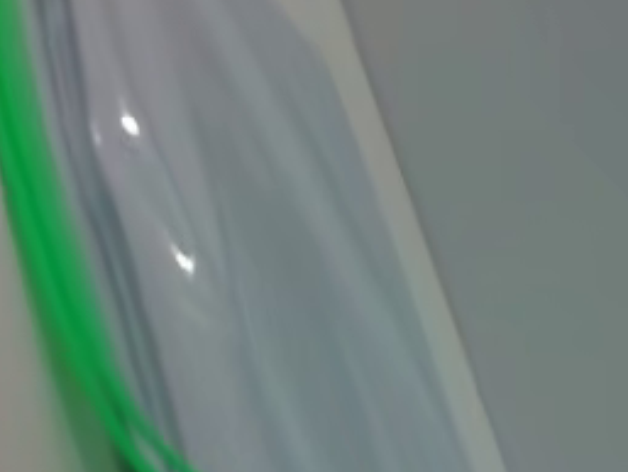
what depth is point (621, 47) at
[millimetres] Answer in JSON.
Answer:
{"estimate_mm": 538}
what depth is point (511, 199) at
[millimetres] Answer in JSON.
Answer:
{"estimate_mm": 539}
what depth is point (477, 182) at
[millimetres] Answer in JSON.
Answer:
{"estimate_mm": 546}
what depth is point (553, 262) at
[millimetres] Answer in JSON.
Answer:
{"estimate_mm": 527}
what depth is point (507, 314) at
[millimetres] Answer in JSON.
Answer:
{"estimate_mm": 529}
